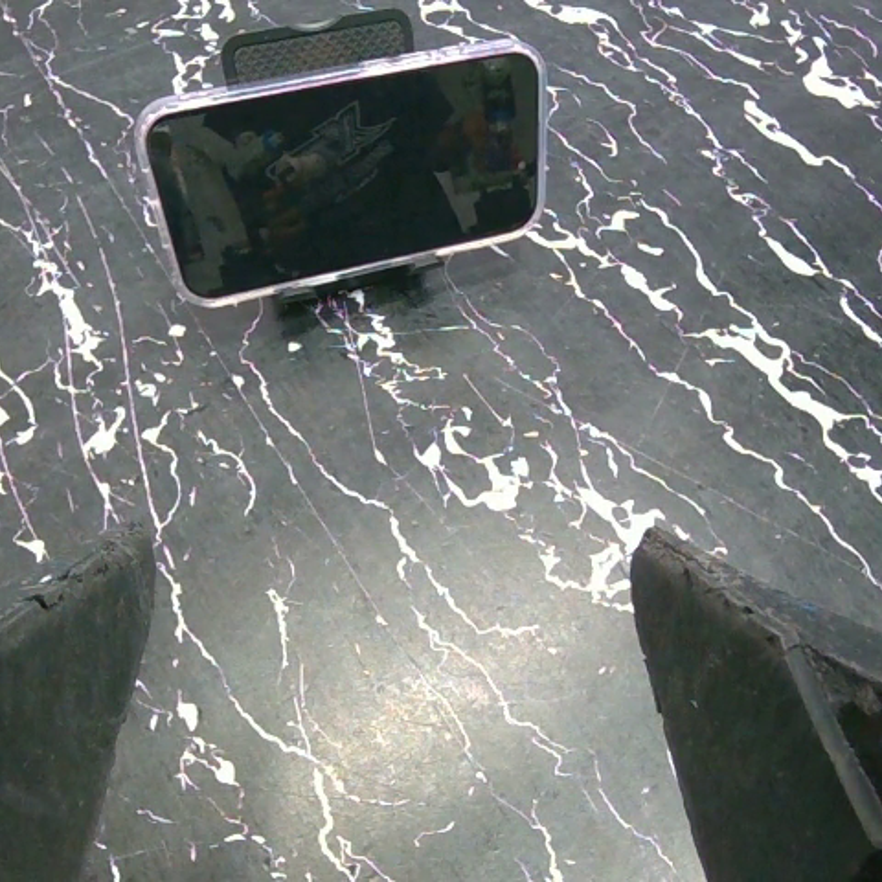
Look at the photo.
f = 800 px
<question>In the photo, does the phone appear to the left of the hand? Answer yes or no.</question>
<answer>yes</answer>
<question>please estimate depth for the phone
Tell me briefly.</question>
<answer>29.2 centimeters from the camera.</answer>
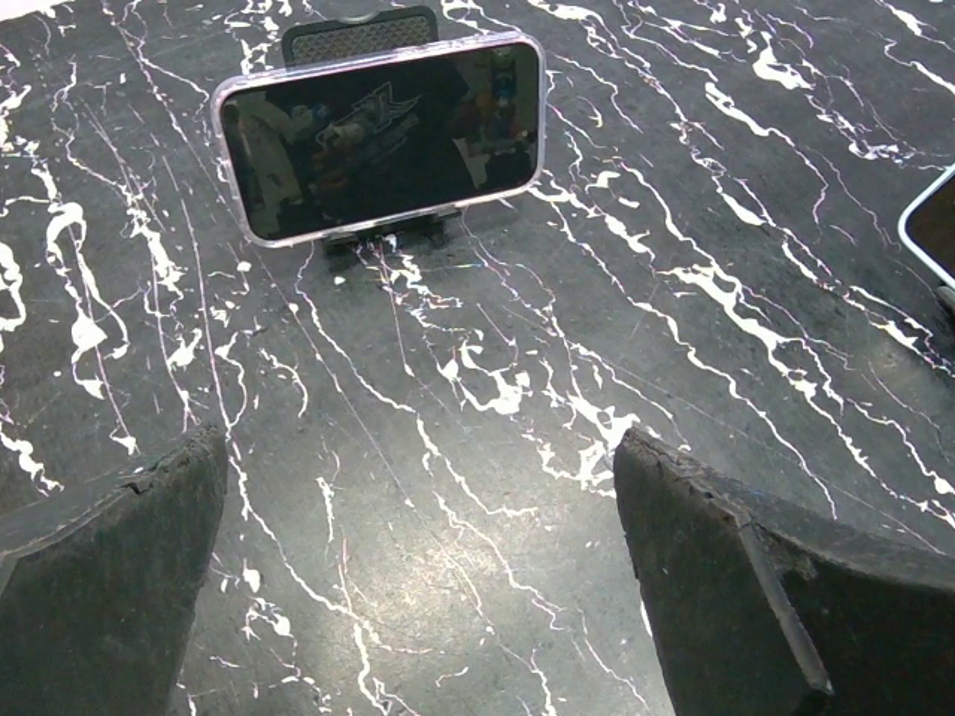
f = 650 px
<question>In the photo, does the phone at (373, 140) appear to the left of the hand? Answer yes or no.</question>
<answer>yes</answer>
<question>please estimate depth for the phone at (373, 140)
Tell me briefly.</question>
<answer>29.0 centimeters from the camera.</answer>
